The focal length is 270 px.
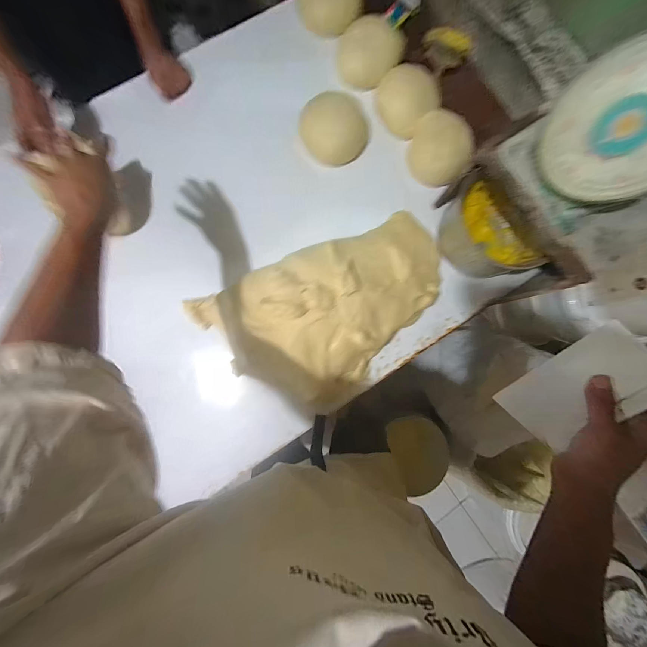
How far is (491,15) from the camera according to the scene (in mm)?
823

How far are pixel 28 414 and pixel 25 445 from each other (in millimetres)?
32

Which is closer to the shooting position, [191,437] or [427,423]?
[191,437]

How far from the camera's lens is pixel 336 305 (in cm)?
56.7

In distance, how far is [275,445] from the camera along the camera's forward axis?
2.257ft

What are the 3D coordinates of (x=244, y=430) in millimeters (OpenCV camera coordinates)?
(-195, 266, 676)

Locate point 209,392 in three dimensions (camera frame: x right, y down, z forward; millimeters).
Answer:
(-278, 167, 664)

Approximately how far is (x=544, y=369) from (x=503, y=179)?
377mm

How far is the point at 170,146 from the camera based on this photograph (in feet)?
2.36

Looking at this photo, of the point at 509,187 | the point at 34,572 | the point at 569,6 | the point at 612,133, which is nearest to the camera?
the point at 34,572

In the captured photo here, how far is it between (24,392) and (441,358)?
3.591 feet

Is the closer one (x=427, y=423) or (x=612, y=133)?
(x=612, y=133)

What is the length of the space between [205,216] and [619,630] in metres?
1.86

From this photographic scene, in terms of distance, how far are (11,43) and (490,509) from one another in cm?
221.5

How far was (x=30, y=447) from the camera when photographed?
18.4cm

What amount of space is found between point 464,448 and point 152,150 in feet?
4.32

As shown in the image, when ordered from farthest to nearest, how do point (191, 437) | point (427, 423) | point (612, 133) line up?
1. point (427, 423)
2. point (191, 437)
3. point (612, 133)

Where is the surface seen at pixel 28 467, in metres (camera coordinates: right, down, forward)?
(-0.187, 0.091, 0.172)

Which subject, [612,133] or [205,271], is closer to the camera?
[612,133]

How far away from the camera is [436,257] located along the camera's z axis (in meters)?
0.67

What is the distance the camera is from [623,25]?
3.721 ft

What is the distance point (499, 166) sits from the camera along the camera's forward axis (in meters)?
0.51

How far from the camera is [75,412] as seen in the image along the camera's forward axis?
22.0cm
